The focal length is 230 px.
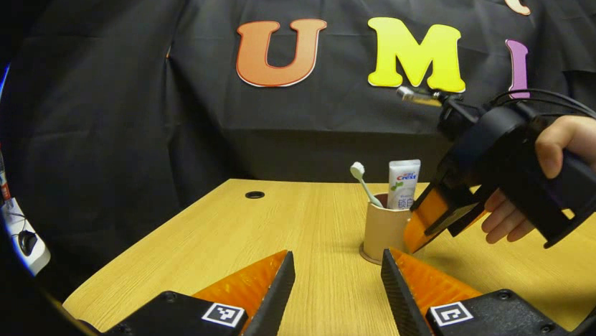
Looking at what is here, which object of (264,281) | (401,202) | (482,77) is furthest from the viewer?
(482,77)

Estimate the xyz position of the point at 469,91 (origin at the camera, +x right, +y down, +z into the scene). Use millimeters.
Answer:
(556, -292, 565)

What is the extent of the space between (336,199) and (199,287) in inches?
15.50

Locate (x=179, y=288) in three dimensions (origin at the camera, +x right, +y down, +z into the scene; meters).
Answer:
(-0.156, 0.166, 0.221)

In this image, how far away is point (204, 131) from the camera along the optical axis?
685 mm

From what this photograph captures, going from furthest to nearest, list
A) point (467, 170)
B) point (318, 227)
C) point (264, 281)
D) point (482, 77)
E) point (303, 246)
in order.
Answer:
1. point (482, 77)
2. point (318, 227)
3. point (303, 246)
4. point (467, 170)
5. point (264, 281)

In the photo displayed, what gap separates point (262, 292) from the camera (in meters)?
0.101

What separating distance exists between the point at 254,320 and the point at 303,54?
0.710 m

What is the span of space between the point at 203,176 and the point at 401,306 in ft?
2.398

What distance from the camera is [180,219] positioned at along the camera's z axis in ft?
1.360

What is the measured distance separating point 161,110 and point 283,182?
489mm

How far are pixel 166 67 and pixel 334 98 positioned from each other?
59.2 centimetres

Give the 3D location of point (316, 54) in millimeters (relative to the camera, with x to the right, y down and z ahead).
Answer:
(42, -387, 613)

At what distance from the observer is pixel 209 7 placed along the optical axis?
592 mm

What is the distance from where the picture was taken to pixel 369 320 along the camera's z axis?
18.0 cm

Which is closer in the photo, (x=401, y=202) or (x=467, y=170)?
(x=467, y=170)

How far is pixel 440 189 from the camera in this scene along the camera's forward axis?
17.7 cm

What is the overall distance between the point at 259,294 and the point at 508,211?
0.758ft

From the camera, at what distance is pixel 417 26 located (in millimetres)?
547

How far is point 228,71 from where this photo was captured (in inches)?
25.18

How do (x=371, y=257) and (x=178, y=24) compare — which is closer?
(x=371, y=257)

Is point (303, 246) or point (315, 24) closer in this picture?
point (303, 246)

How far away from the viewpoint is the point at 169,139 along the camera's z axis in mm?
668
